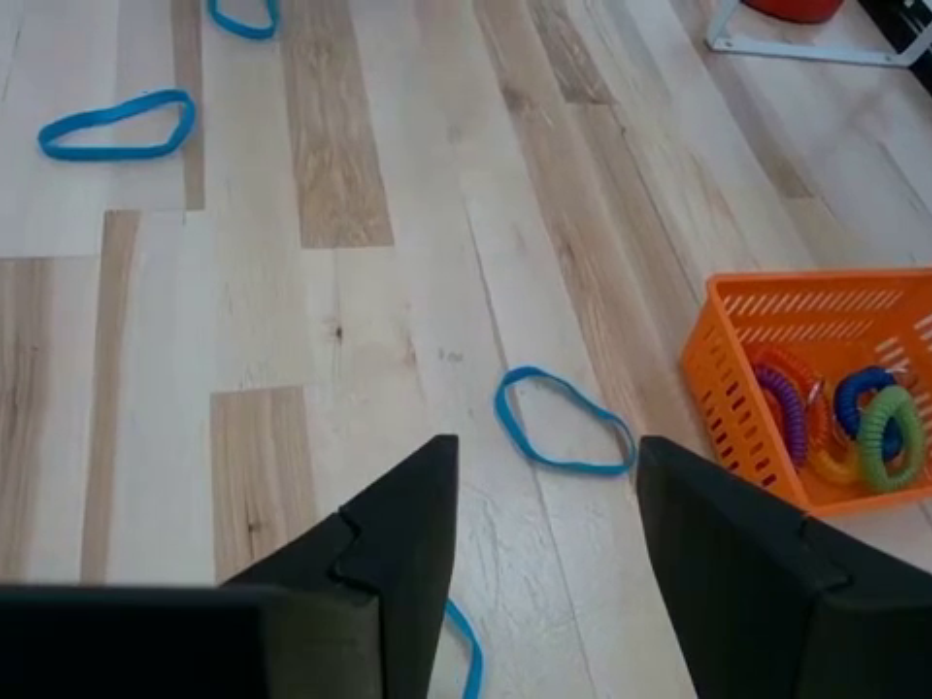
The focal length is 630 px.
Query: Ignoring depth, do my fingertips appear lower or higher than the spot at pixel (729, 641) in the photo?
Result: higher
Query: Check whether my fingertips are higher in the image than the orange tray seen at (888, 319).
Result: no
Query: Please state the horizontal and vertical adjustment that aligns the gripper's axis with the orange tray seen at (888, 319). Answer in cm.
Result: right 20.8cm / down 4.8cm
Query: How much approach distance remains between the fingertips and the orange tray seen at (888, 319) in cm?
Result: 23.6cm
